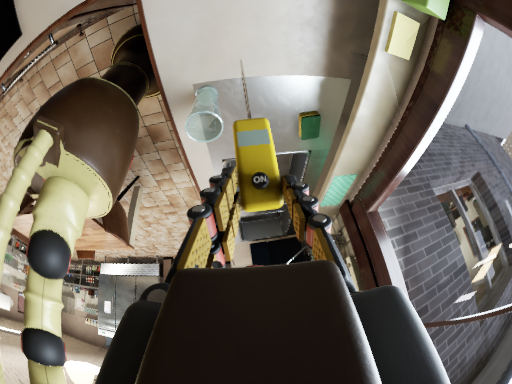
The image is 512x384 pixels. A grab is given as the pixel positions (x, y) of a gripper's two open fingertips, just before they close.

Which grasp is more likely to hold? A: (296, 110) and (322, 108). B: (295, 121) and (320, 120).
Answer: B

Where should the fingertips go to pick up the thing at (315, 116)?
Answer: [[295, 119], [321, 114]]

